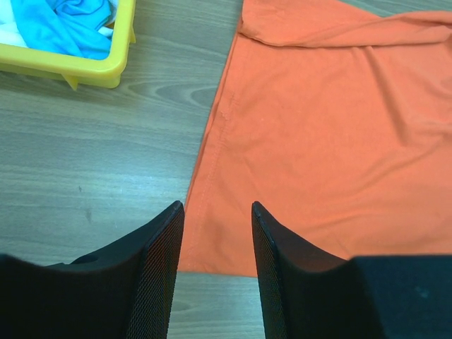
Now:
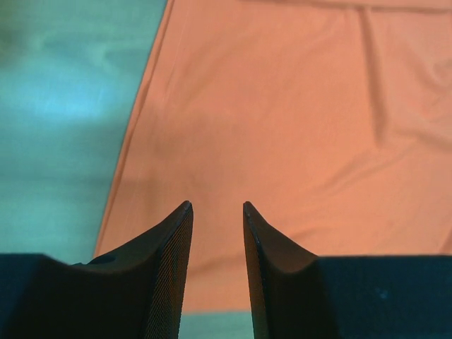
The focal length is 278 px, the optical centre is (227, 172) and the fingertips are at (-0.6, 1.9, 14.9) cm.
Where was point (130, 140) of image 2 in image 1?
[205, 142]
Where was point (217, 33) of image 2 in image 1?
[261, 70]
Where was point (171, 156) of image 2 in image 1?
[234, 153]
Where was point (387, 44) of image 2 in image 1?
[392, 69]
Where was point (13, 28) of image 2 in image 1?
[141, 86]
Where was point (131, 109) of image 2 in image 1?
[206, 123]
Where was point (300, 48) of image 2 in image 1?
[321, 76]
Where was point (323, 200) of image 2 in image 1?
[362, 189]
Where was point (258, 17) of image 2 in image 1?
[288, 58]
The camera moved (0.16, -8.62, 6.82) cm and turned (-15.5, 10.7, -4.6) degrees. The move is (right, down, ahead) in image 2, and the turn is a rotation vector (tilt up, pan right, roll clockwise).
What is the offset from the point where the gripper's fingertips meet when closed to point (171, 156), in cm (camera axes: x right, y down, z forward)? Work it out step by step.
In image 1: (234, 153)
Lens distortion: small
With the camera's turn undone = (234, 153) rotated by (15.5, -10.7, 4.6) degrees = (185, 72)
Disparity in y = 72 - 156 = -84 px
Pixels from centre = 72 - 172 = -100 px
Depth = (focal length * move down - pixels from centre * move ahead) / disparity = (278 * (-8.62) - (-100) * 6.82) / (-84) = (-2396.36 - (-682)) / (-84) = -1714.36 / (-84) = 20.4 cm
Right of the camera = (x - centre x) * depth / focal length = (171 - 227) * 20.4 / 278 = -4.1 cm
Down from the camera = (y - centre y) * depth / focal length = (156 - 172) * 20.4 / 278 = -1.2 cm
Offset = (right, down, depth) - fingertips = (-4.1, -1.2, 20.4) - (-0.6, 1.9, 14.9) = (-3.5, -3.1, 5.5) cm
Between the fingers? no
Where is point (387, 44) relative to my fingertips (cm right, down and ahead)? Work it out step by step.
In image 1: (392, 69)
Lens distortion: small
With the camera's turn undone = (392, 69) rotated by (15.5, -10.7, 4.6) degrees = (356, 0)
Disparity in y = 0 - 44 = -44 px
Pixels from centre = 0 - 172 = -172 px
Depth = (focal length * move down - pixels from centre * move ahead) / disparity = (278 * (-8.62) - (-172) * 6.82) / (-44) = (-2396.36 - (-1173.04)) / (-44) = -1223.32 / (-44) = 27.8 cm
Right of the camera: about 16.2 cm
Down from the camera: about -13.0 cm
Offset = (right, down, depth) - fingertips = (16.2, -13.0, 27.8) - (-0.6, 1.9, 14.9) = (16.8, -14.9, 12.9) cm
Between the fingers? no
